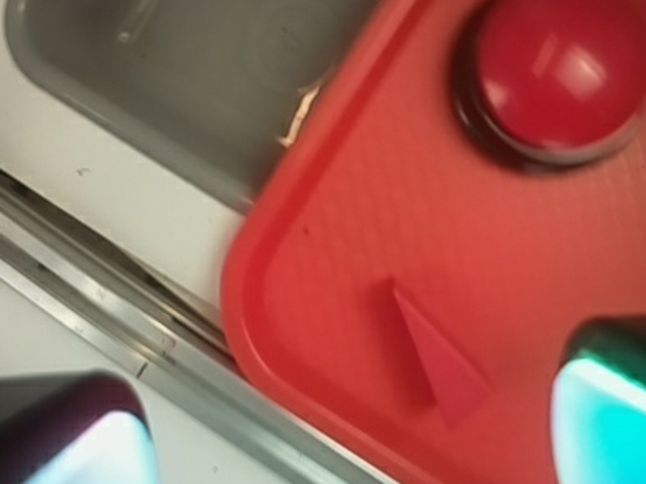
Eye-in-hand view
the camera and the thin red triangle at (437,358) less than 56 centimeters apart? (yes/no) yes
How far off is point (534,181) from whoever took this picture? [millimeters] approx. 237 millimeters
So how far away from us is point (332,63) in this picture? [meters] approx. 0.25 meters
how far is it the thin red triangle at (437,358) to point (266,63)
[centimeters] approx. 15 centimeters
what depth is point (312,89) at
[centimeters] approx. 25 centimeters
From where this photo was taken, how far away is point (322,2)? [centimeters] approx. 25 centimeters
